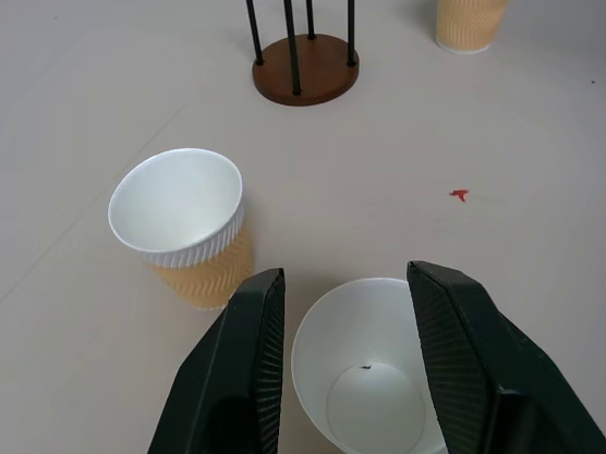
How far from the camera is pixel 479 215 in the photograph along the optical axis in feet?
0.945

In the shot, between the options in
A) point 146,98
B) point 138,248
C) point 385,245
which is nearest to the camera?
point 138,248

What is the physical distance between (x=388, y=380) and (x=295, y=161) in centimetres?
17.1

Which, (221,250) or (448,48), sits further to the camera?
(448,48)

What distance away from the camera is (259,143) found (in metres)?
0.338

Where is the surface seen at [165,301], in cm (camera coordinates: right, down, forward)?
(-8.7, 4.7, 27.0)

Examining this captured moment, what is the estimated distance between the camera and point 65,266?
0.290 meters

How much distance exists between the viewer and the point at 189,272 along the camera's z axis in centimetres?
22.3

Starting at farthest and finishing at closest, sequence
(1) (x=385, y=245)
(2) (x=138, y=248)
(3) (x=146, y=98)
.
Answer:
1. (3) (x=146, y=98)
2. (1) (x=385, y=245)
3. (2) (x=138, y=248)

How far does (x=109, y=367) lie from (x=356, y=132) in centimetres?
23.8

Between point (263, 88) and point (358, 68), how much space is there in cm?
8.5

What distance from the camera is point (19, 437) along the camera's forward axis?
0.232 meters

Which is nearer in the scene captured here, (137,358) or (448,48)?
(137,358)

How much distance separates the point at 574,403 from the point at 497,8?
0.386 m

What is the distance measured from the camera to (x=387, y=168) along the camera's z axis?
31.5cm

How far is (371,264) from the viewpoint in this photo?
273mm

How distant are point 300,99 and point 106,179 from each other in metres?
0.168

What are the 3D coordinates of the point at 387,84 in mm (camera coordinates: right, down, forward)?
(71, -121, 364)

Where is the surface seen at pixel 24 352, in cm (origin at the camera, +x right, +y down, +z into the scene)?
(-17.2, 7.8, 25.9)

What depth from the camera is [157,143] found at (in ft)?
1.140

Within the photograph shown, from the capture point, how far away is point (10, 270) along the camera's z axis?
0.956 feet

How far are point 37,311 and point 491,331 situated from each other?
290 mm

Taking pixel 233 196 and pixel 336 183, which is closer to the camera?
pixel 233 196
